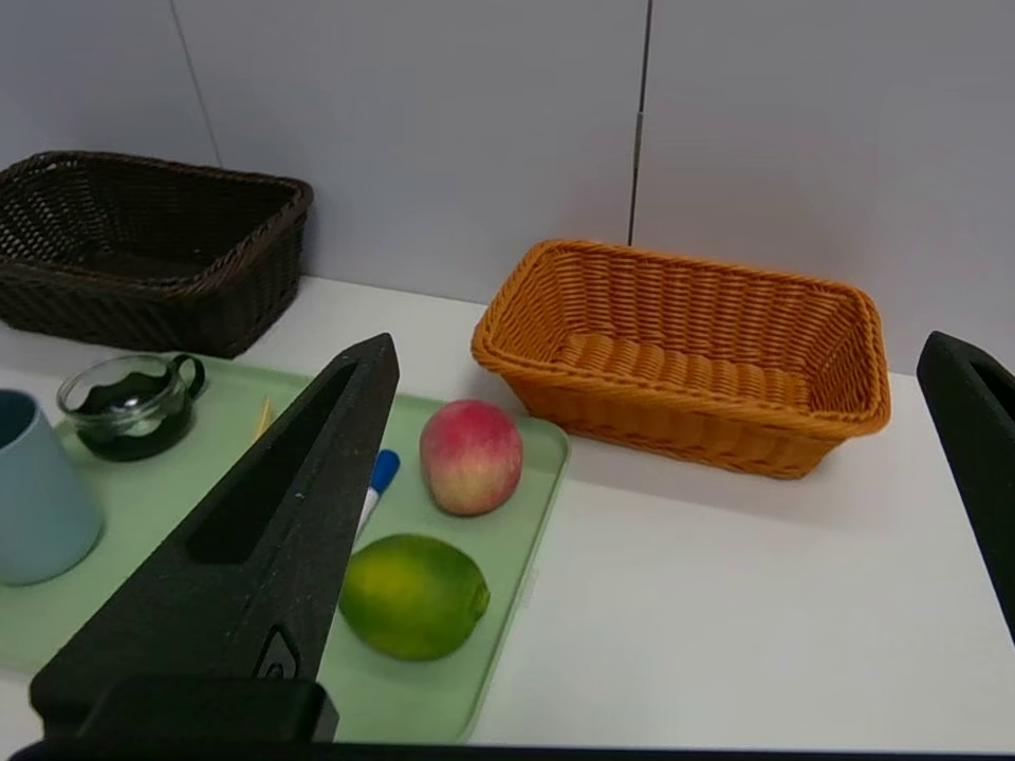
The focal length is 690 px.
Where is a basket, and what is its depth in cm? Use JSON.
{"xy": [697, 360], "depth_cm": 62.4}
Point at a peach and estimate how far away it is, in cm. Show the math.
Position in the image: (471, 440)
Endpoints: (471, 400), (471, 515)
Span in pixels = 515 - 400 = 115 px
Physical span: about 7.6 cm
Distance from the camera = focal length * physical span / span in pixels = 690 * 7.6 / 115 = 45.6 cm
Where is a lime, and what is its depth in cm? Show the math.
Position in the image: (414, 588)
Endpoints: (383, 652), (440, 540)
Span in pixels = sqrt((440 - 383)^2 + (652 - 540)^2) = 126 px
Physical span: about 6.5 cm
Distance from the camera = focal length * physical span / span in pixels = 690 * 6.5 / 126 = 35.6 cm
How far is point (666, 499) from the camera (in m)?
0.502
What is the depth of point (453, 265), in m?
0.671
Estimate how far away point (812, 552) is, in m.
0.470
